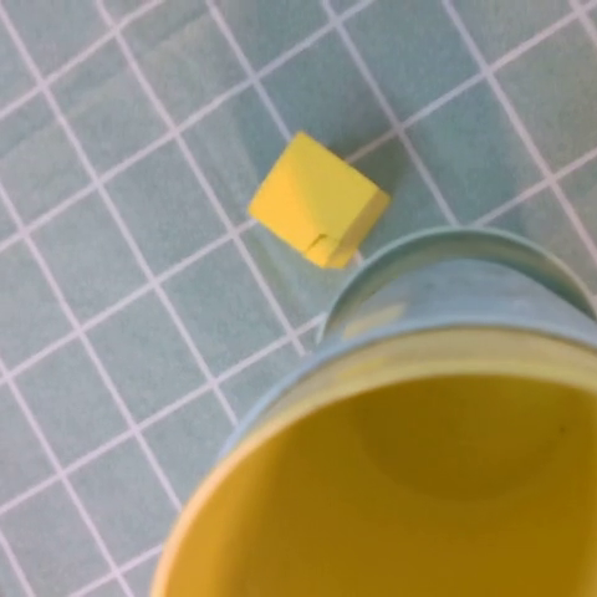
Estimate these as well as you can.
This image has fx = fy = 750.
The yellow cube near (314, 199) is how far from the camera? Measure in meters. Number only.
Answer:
0.262
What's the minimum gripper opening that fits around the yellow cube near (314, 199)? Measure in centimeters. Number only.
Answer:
4.4
